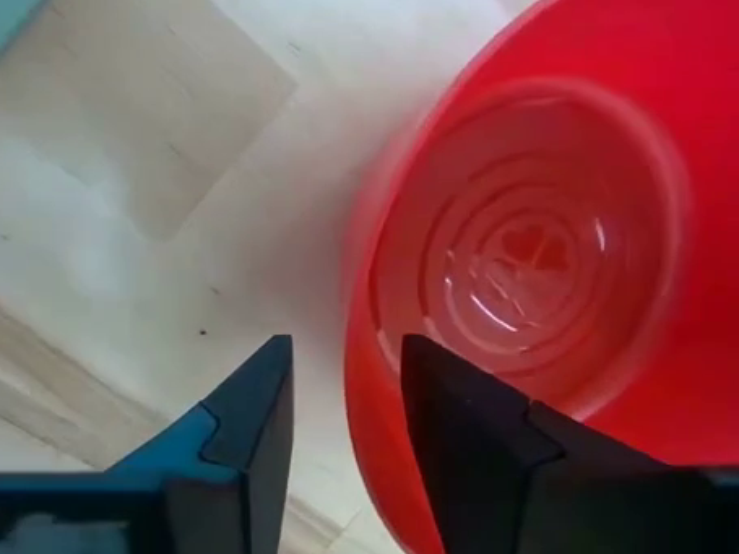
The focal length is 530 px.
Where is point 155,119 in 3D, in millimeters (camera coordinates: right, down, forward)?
(-44, -33, 104)

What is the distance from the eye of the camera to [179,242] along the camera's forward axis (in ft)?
0.367

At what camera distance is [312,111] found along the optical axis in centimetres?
11.5

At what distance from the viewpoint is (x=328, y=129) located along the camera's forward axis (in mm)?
117

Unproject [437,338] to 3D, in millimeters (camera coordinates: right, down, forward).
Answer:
(16, 15, 132)

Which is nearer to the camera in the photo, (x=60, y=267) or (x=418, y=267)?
(x=60, y=267)

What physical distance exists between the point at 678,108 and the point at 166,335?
0.417 feet

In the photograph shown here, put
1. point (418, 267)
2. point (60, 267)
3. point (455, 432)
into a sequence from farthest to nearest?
point (418, 267)
point (60, 267)
point (455, 432)

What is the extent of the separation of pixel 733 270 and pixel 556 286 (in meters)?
0.042

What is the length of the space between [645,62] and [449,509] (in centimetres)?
10.1

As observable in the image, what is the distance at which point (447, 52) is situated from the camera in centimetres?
12.3

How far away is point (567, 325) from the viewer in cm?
14.4

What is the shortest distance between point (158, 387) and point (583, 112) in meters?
0.117

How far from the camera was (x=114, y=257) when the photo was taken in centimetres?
10.8

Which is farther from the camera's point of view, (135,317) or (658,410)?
(658,410)

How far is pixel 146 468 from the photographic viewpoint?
0.055m

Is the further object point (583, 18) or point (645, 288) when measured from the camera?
point (645, 288)

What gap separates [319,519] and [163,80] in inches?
4.50

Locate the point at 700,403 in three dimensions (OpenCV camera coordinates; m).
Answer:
(0.081, 0.031, 0.140)

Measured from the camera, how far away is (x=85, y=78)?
0.098 m

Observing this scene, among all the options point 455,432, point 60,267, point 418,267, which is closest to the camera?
point 455,432

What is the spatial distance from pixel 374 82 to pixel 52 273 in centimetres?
8.1

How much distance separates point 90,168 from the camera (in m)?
0.102
